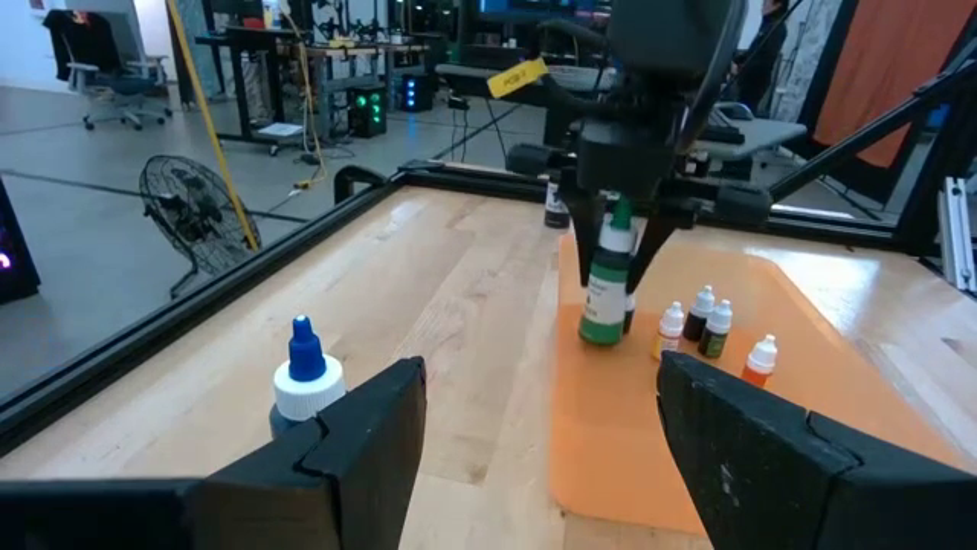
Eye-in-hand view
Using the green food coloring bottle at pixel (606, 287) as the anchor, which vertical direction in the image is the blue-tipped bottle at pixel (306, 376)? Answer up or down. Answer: down
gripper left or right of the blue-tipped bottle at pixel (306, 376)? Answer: right
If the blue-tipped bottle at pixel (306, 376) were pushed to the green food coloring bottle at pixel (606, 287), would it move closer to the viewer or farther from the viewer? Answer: farther
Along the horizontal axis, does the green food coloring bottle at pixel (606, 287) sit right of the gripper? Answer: Yes
